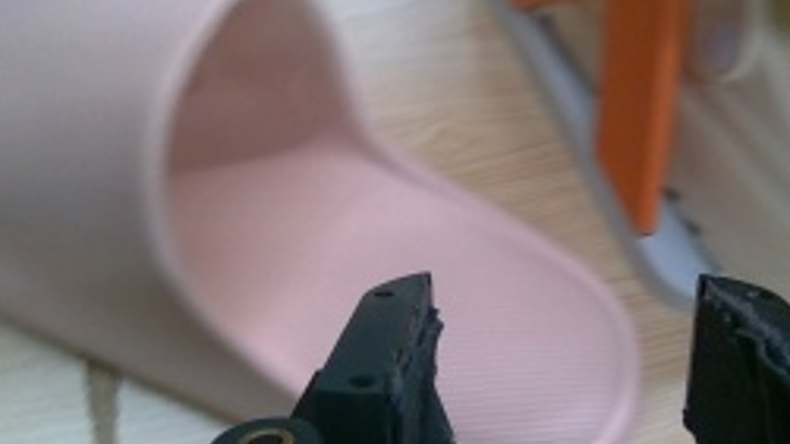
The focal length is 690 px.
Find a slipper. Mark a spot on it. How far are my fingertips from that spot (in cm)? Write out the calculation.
Where the fingertips would meet: at (558, 333), depth ~ 11.2 cm
Slipper: at (105, 149), depth ~ 14.5 cm
Forward = object depth - fingertip depth = 14.5 - 11.2 = 3.3 cm
Right of the fingertips ~ -9.4 cm
Down from the fingertips ~ -3.9 cm
Straight-line distance = sqrt(forward**2 + right**2 + down**2) = sqrt(3.3**2 + (-9.4)**2 + (-3.9)**2) = 10.7 cm
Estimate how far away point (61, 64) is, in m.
0.148
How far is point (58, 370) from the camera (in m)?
0.187
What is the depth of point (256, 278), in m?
0.188
